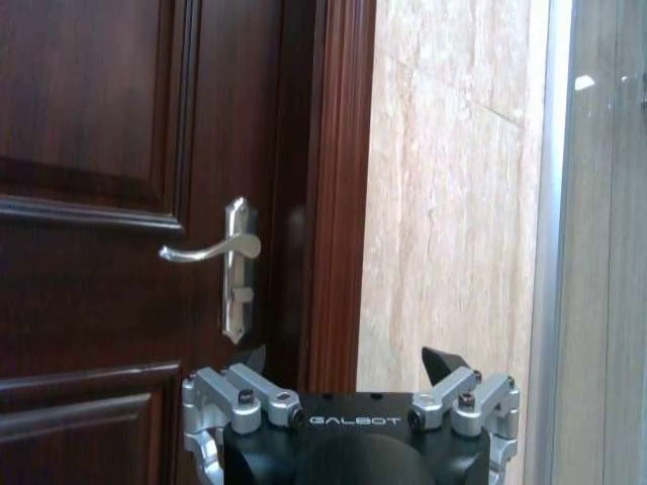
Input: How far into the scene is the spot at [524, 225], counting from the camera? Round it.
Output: The picture puts the spot at [524, 225] at a depth of 0.58 metres.
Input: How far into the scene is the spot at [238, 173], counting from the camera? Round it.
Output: The picture puts the spot at [238, 173] at a depth of 0.42 metres.
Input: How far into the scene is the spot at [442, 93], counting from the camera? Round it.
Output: The picture puts the spot at [442, 93] at a depth of 0.46 metres.
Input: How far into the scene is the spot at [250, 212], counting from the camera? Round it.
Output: The picture puts the spot at [250, 212] at a depth of 0.43 metres.
